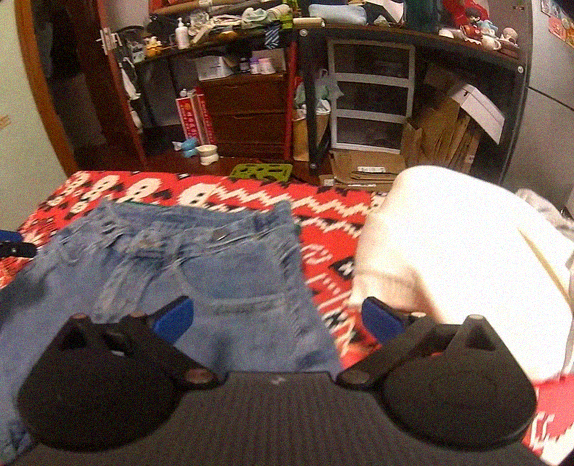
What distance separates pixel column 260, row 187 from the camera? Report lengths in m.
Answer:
0.375 m
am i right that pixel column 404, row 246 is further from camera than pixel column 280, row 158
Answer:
Nope
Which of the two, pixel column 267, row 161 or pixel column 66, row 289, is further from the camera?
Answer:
Pixel column 267, row 161
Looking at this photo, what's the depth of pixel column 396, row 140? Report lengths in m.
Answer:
1.342 m
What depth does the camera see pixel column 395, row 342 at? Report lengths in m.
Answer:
0.070 m
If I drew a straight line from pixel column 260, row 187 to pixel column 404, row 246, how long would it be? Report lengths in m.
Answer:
0.234 m
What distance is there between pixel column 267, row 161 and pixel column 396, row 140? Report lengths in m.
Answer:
0.752 m
